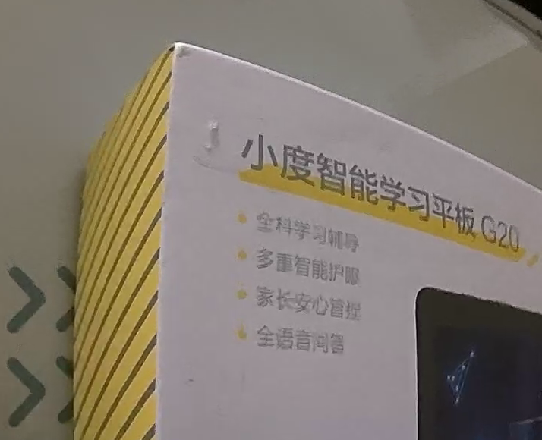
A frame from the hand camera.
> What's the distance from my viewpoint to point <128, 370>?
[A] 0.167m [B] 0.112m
B
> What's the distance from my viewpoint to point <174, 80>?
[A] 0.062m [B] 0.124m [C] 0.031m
B
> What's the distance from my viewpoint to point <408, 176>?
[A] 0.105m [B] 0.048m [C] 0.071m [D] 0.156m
D
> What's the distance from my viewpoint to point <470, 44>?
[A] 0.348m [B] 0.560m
A
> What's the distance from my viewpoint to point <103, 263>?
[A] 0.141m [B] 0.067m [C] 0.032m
A
